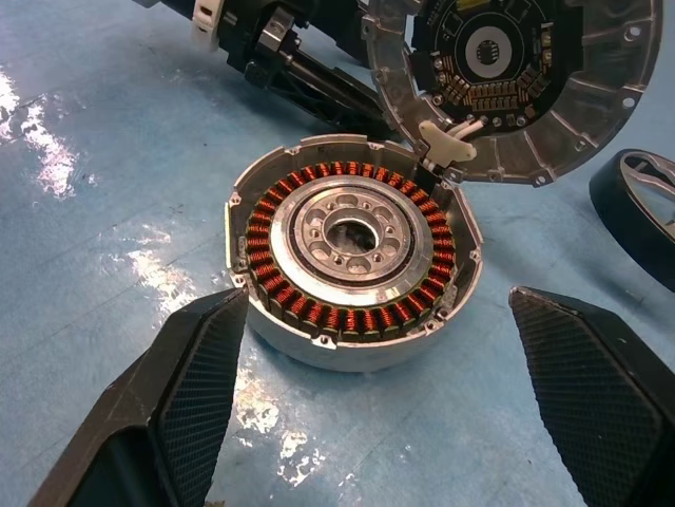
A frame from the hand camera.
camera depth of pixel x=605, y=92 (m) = 0.12
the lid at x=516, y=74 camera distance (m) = 0.13
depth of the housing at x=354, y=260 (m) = 0.15
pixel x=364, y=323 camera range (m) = 0.14
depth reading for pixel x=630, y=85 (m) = 0.11
